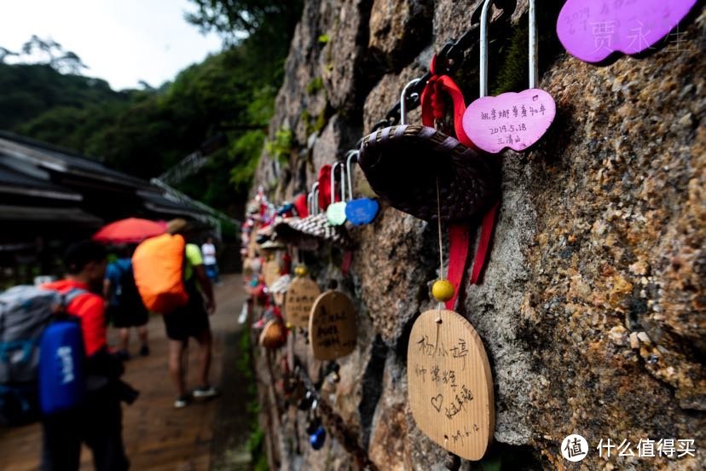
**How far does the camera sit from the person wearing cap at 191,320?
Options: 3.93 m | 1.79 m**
3.93 m

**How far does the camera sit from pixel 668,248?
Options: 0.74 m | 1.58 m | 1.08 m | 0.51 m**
0.74 m

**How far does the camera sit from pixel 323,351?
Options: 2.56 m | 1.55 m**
1.55 m

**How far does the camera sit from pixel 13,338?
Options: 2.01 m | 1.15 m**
2.01 m

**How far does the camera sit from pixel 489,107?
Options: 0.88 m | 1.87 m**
0.88 m

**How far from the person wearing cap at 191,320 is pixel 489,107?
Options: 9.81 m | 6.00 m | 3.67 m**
3.67 m

